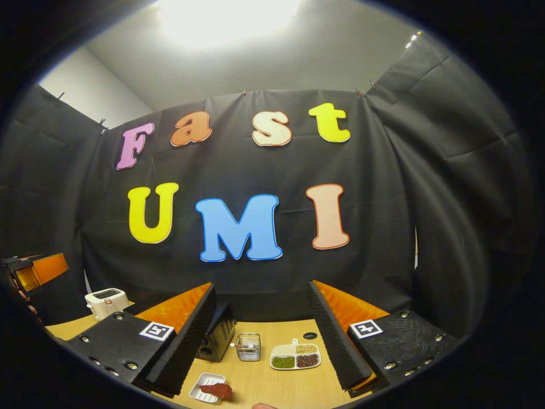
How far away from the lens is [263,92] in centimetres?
84.2

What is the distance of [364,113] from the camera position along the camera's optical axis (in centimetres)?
78.5

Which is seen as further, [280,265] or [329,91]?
[329,91]

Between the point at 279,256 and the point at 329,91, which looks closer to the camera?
the point at 279,256

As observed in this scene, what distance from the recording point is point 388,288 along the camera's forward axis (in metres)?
0.606

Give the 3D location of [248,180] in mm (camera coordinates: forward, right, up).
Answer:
(742, -97, 114)

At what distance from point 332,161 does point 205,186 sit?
57.0 centimetres

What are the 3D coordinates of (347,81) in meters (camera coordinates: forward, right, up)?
(1.707, 1.033, 1.838)

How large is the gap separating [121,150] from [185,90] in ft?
5.521

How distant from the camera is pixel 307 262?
26.84 inches

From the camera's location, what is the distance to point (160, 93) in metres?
1.682

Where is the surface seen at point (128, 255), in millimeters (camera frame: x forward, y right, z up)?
(675, -731, -297)

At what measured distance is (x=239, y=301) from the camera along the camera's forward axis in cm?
65.6

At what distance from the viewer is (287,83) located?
1846 mm

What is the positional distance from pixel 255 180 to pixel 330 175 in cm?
32.0

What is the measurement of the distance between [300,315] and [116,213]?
3.572ft

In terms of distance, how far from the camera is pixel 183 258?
2.259 ft

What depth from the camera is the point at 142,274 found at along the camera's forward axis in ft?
2.174

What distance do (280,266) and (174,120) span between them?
1.019 metres

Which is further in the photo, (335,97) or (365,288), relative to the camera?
(335,97)

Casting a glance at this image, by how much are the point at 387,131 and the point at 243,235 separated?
89.4 centimetres
